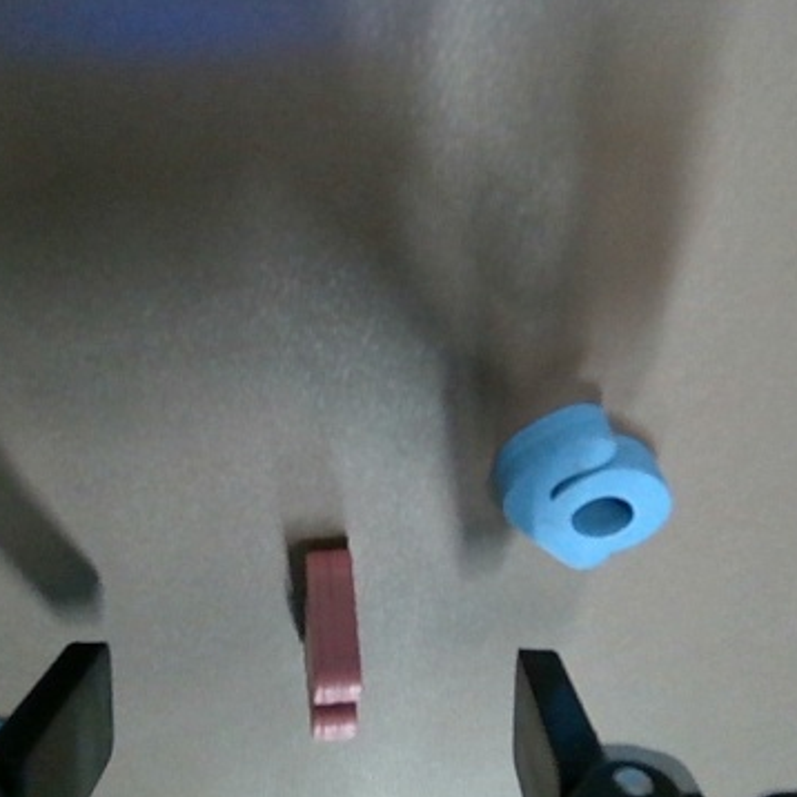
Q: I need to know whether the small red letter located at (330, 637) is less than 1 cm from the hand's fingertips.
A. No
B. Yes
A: A.
